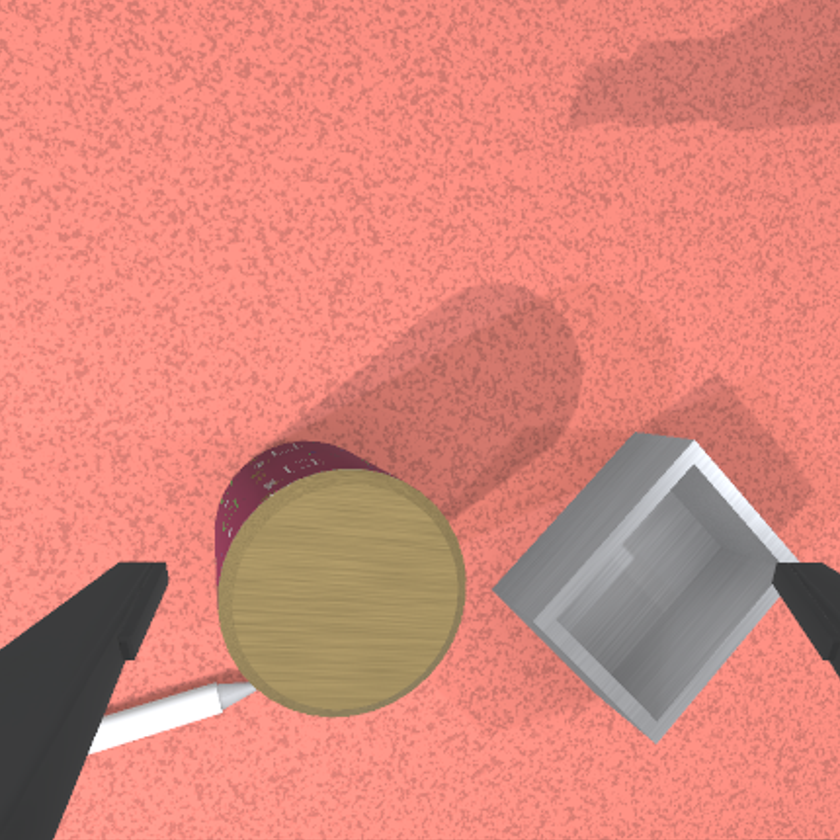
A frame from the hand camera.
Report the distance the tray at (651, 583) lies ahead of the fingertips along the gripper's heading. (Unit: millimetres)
Around 199 millimetres forward.
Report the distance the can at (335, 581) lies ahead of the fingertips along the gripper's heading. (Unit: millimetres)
Around 80 millimetres forward.
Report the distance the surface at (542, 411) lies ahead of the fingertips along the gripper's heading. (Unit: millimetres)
Around 221 millimetres forward.
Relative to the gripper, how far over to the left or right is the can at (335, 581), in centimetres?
Something like 3.2 centimetres to the left.
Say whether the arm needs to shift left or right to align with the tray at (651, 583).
Hmm, right.
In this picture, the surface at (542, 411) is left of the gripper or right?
Right, that's it.
